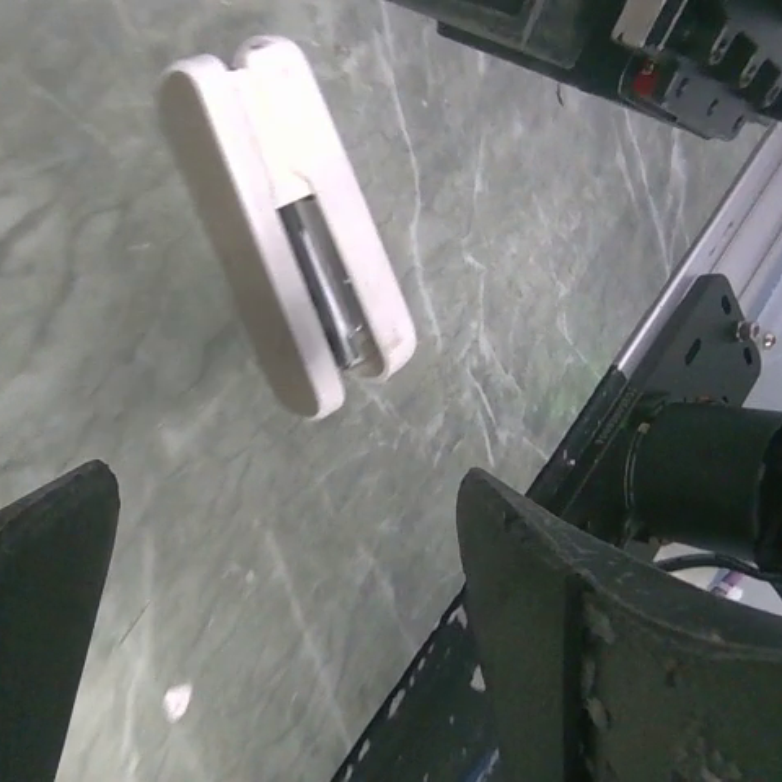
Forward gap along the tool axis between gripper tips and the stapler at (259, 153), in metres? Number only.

0.09

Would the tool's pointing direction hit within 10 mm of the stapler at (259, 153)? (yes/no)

no

